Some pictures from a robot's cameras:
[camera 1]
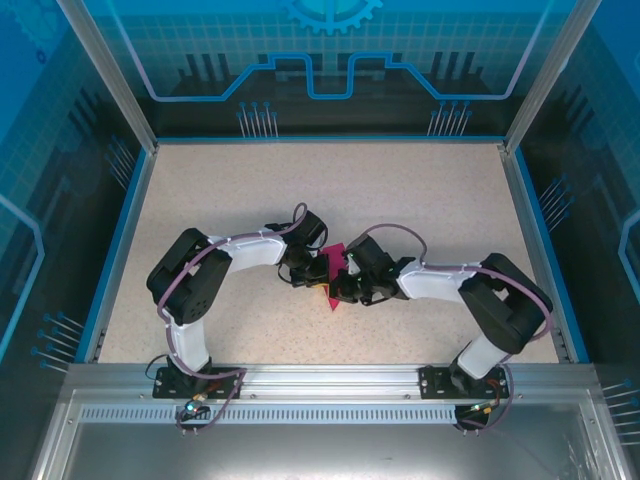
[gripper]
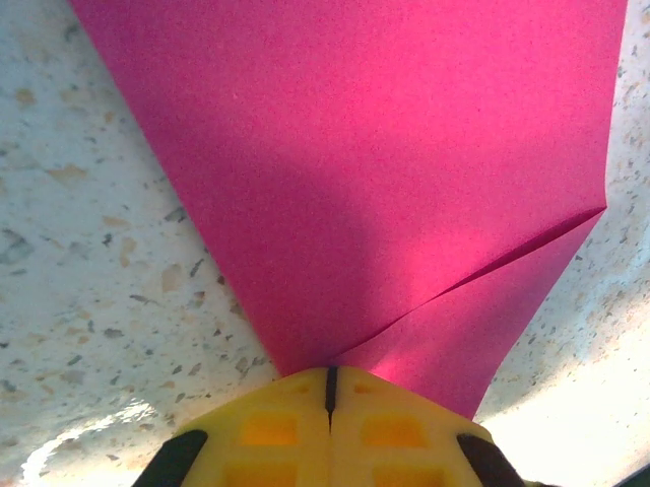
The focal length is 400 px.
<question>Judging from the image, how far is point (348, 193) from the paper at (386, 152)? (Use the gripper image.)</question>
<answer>About 0.4 in.</answer>
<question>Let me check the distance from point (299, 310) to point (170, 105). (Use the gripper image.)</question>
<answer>About 1.7 in.</answer>
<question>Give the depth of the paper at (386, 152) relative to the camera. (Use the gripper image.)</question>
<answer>About 2.8 in.</answer>
